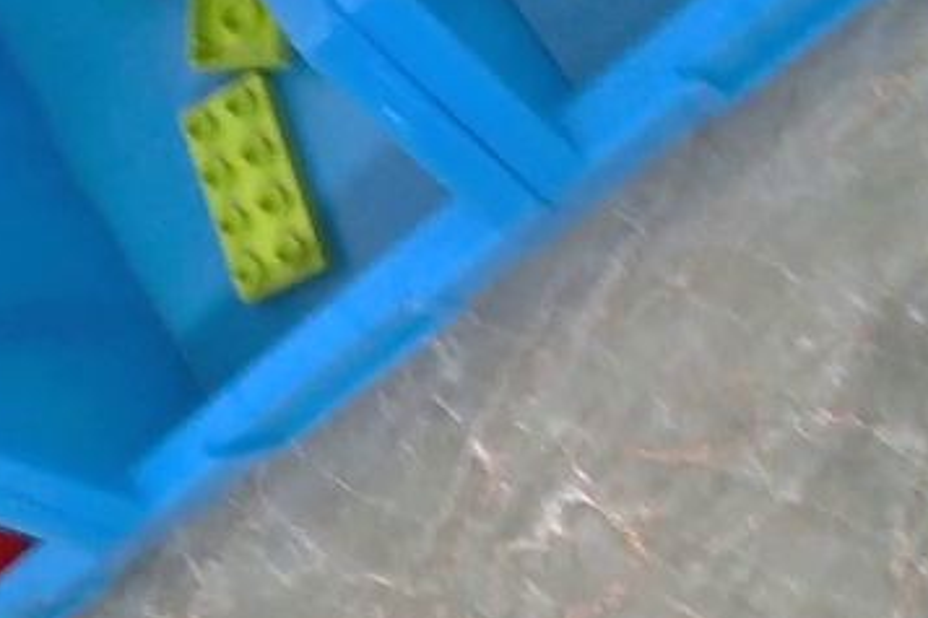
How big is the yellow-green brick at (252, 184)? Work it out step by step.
Physical size ~ 6.4 cm
Edges: (221, 90), (286, 287)
Apparent size = sqrt((286 - 221)**2 + (287 - 90)**2) = 207 px
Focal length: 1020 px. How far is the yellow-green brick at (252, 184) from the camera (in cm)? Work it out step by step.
Depth = focal length * physical size / apparent size = 1020 * 6.4 / 207 = 31.5 cm
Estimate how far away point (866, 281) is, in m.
0.253
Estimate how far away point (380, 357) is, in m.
0.271
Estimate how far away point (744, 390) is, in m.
0.269
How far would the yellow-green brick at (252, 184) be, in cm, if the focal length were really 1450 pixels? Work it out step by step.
Depth = focal length * physical size / apparent size = 1450 * 6.4 / 207 = 44.8 cm
